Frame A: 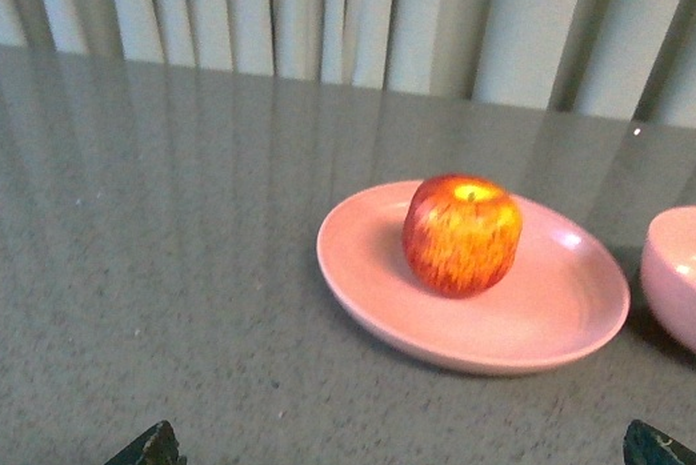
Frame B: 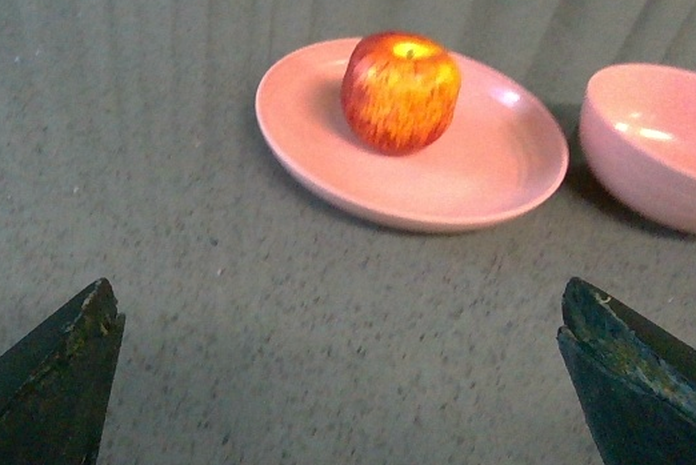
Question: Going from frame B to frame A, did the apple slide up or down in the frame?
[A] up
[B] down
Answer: B

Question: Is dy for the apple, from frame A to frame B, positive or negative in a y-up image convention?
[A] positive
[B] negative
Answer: A

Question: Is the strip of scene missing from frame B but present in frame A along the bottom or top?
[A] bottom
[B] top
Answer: B

